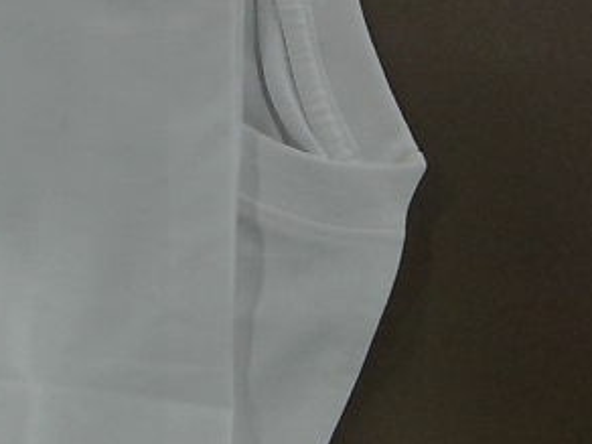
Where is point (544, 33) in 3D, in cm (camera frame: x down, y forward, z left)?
(-5.9, 29.6, -7.8)

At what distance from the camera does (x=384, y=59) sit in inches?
11.63

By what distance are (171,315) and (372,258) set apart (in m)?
0.07

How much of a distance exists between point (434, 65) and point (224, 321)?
10.4cm

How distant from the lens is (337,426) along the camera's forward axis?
0.29m

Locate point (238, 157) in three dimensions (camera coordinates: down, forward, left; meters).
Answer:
(-0.020, 0.295, 0.018)

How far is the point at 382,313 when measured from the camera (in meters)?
0.29

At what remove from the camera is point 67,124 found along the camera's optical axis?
0.29 metres

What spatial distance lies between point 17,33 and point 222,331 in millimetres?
116

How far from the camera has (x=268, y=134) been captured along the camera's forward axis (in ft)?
0.97

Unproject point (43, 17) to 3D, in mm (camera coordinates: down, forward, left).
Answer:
(-66, 296, 82)

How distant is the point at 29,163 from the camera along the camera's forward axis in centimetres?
29.5

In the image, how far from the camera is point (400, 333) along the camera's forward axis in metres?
0.29

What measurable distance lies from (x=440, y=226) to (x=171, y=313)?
0.09 metres

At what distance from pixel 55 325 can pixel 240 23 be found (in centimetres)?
11.2

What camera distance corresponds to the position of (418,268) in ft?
0.97

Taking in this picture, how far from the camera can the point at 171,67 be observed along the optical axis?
0.970 ft

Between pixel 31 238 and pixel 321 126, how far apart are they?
0.10 metres
